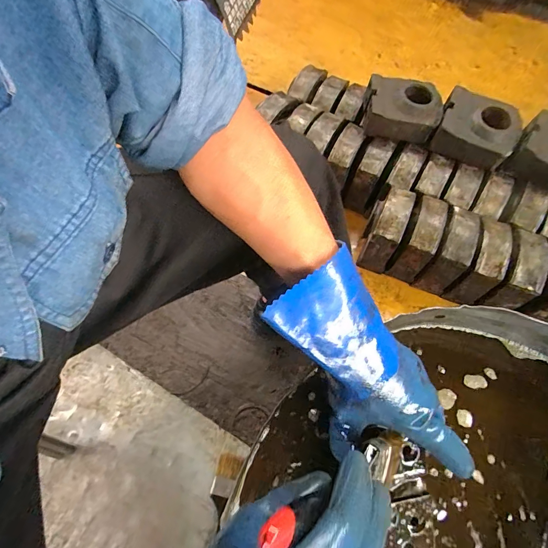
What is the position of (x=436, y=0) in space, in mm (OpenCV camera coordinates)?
(738, -1242, 1549)

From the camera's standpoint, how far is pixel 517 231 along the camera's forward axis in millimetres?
797

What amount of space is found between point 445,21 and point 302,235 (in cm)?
182.7

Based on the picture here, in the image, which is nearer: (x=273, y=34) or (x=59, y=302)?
(x=59, y=302)

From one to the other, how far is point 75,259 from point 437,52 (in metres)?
1.63

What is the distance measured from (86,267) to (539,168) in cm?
101.2

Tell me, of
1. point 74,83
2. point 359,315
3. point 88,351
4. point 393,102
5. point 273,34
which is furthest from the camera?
point 273,34

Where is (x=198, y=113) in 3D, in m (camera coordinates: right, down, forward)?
(-0.058, -0.124, 0.264)

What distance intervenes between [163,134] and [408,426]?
0.33m

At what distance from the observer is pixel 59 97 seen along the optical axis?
20.6 cm

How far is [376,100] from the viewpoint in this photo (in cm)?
87.0

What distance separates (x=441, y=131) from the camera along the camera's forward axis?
856 mm

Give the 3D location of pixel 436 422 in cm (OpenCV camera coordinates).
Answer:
(14.8, 13.5, 31.1)

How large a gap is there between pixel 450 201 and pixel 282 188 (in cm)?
69.5

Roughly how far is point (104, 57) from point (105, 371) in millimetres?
722

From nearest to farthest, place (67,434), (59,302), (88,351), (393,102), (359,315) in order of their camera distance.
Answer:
(59,302) → (359,315) → (67,434) → (88,351) → (393,102)

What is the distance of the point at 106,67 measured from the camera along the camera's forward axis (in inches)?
8.26

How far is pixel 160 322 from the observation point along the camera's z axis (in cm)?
83.6

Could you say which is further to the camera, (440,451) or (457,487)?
(457,487)

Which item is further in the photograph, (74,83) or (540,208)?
(540,208)

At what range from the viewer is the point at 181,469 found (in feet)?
2.24

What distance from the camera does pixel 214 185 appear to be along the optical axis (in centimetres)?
29.7

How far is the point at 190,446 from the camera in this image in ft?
2.30
